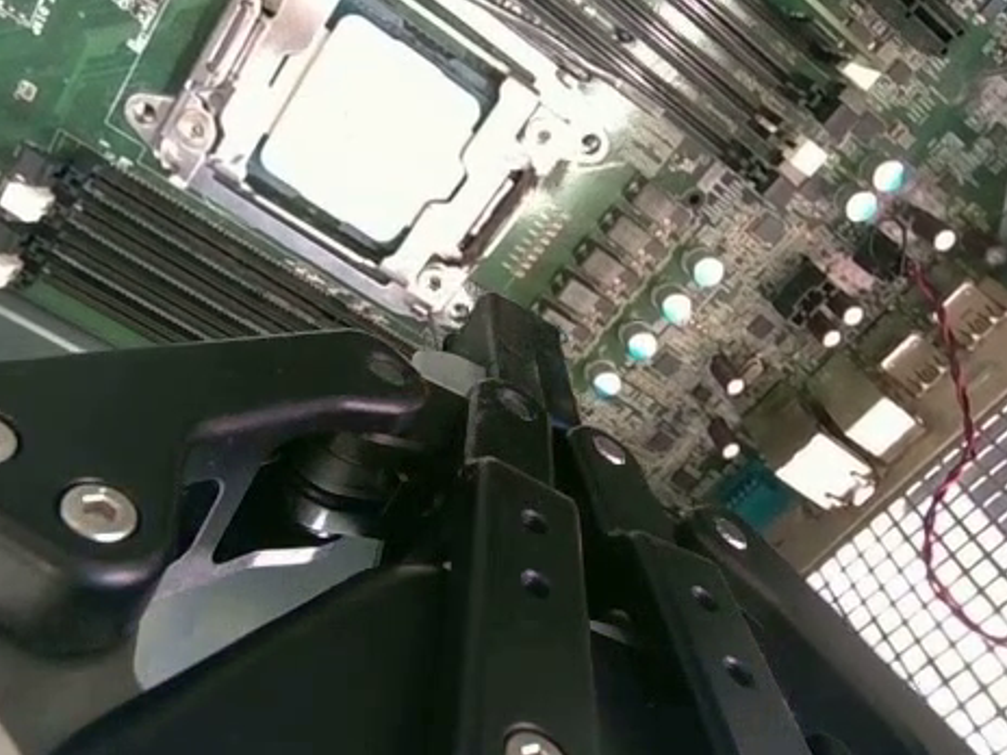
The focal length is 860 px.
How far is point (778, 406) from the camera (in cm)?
25.3
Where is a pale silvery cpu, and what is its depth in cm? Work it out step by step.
Position in the image: (370, 118)
Endpoints: (301, 84), (454, 186)
Span in the image = √((454 - 301)² + (186 - 84)²) = 184 px
Actual span ≈ 4.4 cm
Distance from the camera = focal length × actual span / span in the image = 860 × 4.4 / 184 = 20.6 cm
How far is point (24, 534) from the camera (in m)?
0.065
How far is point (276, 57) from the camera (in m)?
0.199
